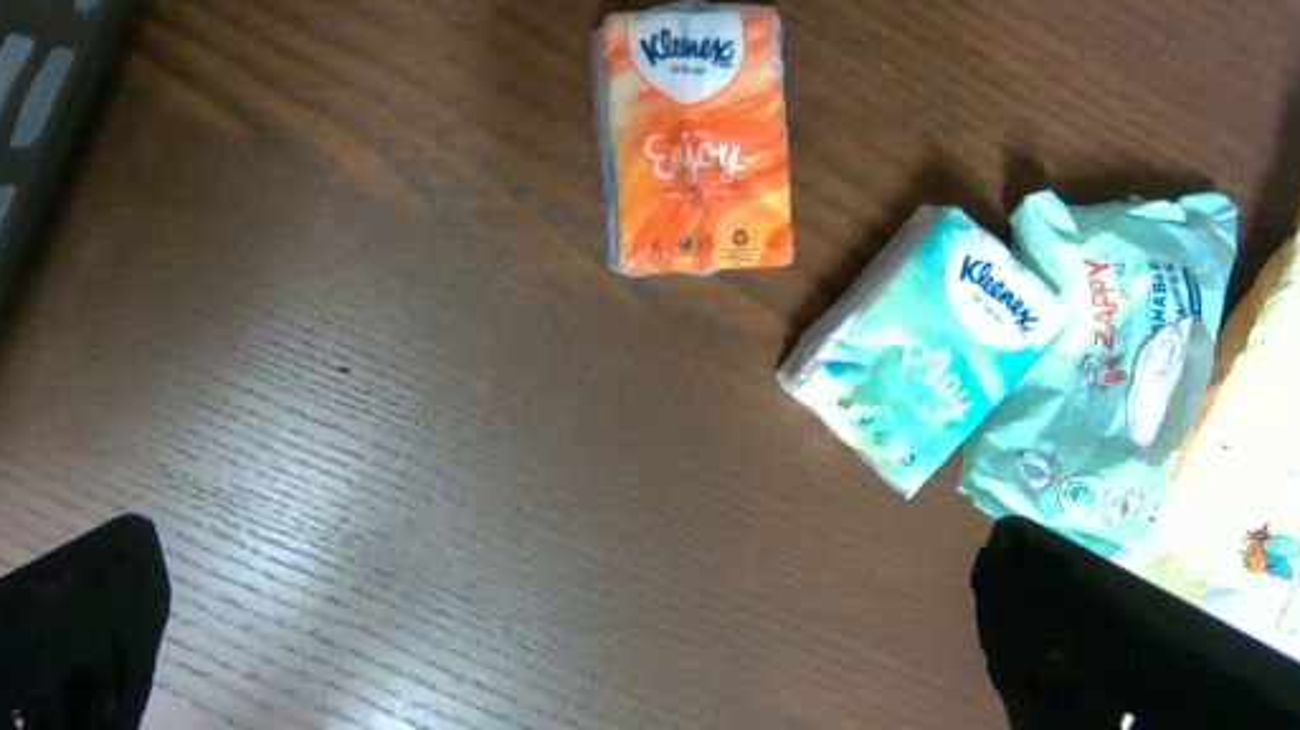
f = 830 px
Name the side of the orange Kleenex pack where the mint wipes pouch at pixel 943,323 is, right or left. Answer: right
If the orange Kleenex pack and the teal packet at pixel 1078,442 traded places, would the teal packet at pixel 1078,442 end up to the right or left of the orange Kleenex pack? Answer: left
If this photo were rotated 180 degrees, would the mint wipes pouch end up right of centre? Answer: no
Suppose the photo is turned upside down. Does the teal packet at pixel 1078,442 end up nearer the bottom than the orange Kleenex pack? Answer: no
